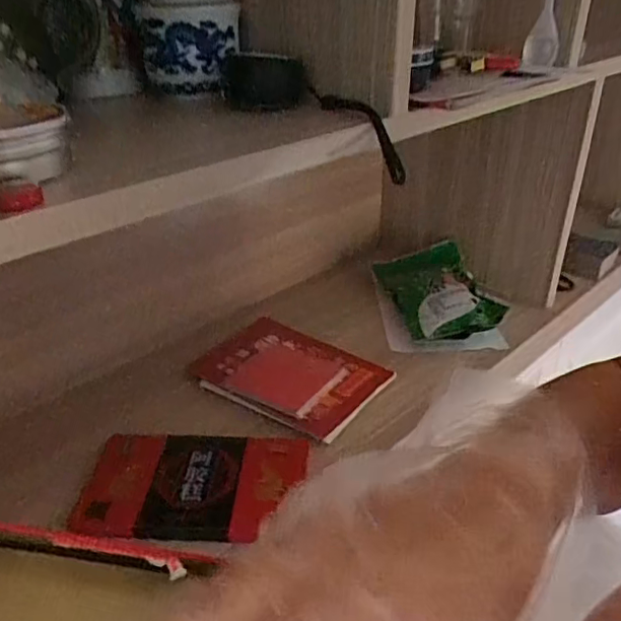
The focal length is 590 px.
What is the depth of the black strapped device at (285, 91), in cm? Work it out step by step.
Endpoints: (222, 76), (402, 161)
Real size ~ 14.5 cm
Size in the image = sqrt((402 - 222)**2 + (161 - 76)**2) = 199 px
Distance from the camera = focal length * real size / size in the image = 590 * 14.5 / 199 = 43.0 cm
